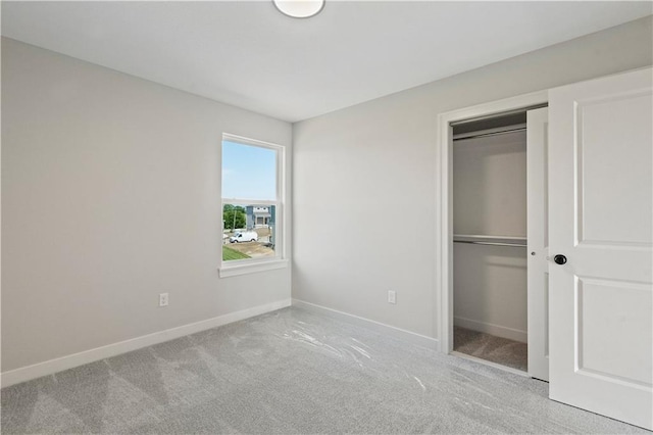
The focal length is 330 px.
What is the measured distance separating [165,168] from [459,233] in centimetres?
309

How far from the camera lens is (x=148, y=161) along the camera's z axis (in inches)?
119

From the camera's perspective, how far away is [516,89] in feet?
8.34

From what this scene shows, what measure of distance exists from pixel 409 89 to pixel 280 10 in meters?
1.59

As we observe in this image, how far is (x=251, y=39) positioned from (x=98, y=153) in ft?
5.14

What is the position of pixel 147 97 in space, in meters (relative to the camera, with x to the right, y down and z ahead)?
(-1.61, -1.08, 3.00)

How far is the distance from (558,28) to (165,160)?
3244mm

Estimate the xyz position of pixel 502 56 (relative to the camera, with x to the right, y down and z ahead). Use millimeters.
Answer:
(1343, -1226, 2543)

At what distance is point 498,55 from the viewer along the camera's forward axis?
2.53 metres

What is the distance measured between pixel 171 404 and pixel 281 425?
2.40 feet

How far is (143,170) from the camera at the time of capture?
298 centimetres

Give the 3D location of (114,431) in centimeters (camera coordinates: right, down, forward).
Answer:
(-116, 117, 183)

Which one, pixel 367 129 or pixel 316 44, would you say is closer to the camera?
pixel 316 44

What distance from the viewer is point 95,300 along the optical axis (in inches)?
106

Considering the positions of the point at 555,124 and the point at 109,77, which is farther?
the point at 109,77

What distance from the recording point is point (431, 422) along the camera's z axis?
1.93 meters

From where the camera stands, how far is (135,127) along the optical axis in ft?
9.59

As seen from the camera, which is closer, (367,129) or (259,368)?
(259,368)

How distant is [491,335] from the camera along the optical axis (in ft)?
11.1

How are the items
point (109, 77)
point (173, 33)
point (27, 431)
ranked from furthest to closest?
point (109, 77) → point (173, 33) → point (27, 431)

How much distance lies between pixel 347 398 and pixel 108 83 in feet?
10.0

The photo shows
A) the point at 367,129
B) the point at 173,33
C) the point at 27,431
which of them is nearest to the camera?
the point at 27,431

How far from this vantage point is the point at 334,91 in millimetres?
3229
